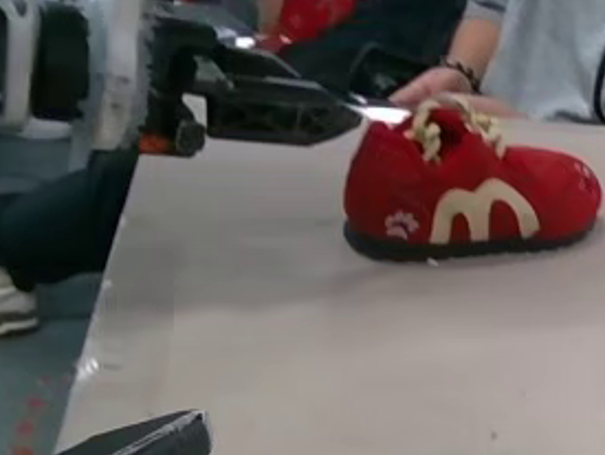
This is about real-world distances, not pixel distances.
| the spot at x=166, y=385 to the spot at x=73, y=9 straight line | 6 in |
| the spot at x=454, y=218 to the spot at x=304, y=104 straight line | 4 in |
| the spot at x=223, y=84 to the spot at x=423, y=262 straight line | 5 in |
| the spot at x=423, y=262 depth value | 17 in |
| the spot at x=73, y=9 depth value | 15 in |
| the spot at x=458, y=196 vs the spot at x=166, y=385 nearer | The spot at x=166, y=385 |
| the spot at x=223, y=84 depth (from camera) | 16 in |
| distance from camera to the spot at x=454, y=218 | 17 in |
